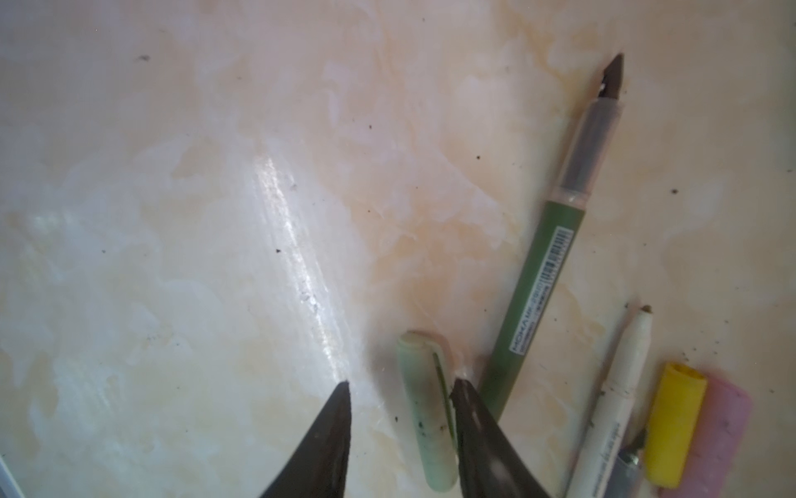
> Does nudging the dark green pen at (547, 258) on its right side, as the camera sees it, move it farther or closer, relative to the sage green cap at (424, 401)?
closer
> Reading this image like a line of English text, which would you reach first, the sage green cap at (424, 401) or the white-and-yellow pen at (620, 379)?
the sage green cap
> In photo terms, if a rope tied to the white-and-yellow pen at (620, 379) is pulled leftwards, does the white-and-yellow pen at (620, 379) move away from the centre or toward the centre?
toward the centre
